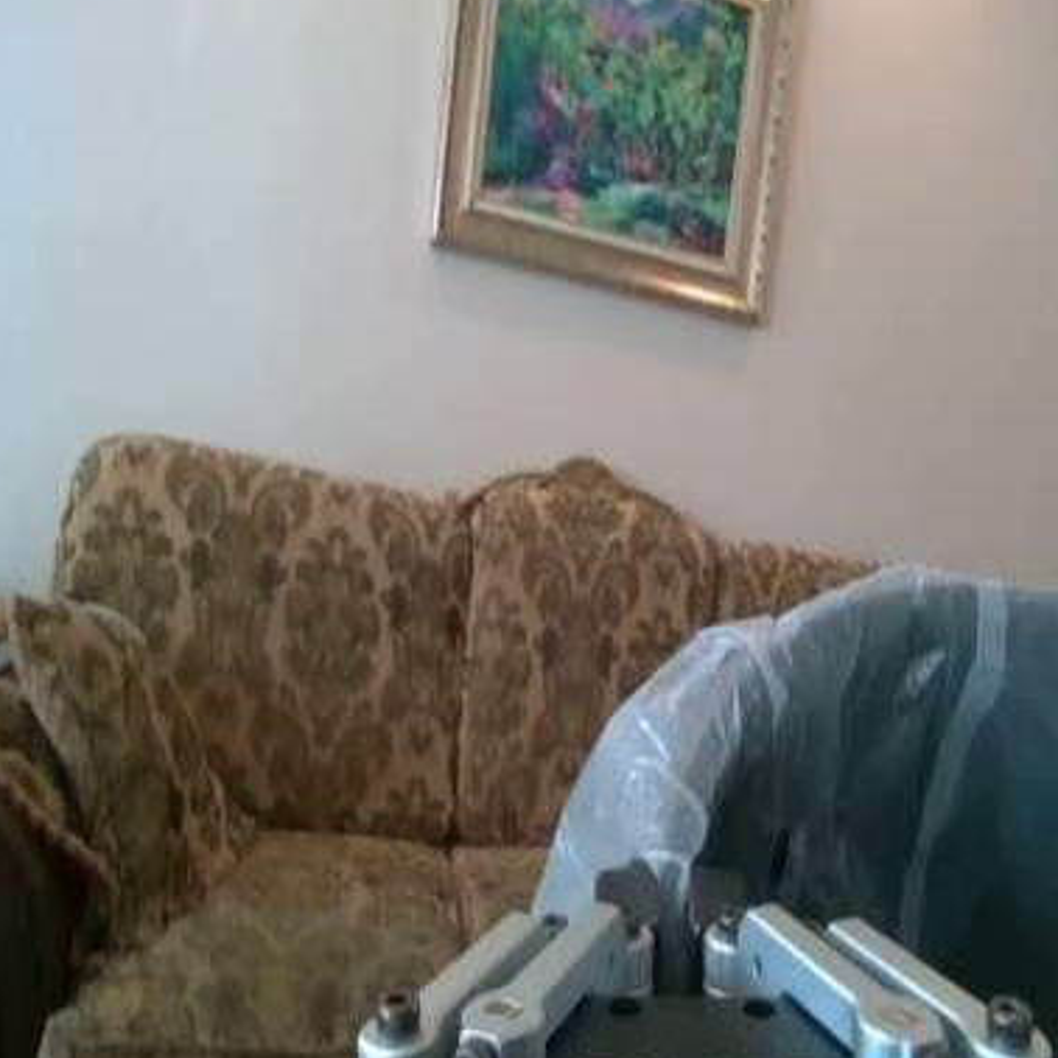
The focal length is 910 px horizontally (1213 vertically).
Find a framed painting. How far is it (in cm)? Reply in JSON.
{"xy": [617, 107], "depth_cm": 210.4}
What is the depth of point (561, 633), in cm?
183.1
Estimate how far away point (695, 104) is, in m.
2.151
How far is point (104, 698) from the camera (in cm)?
120.6
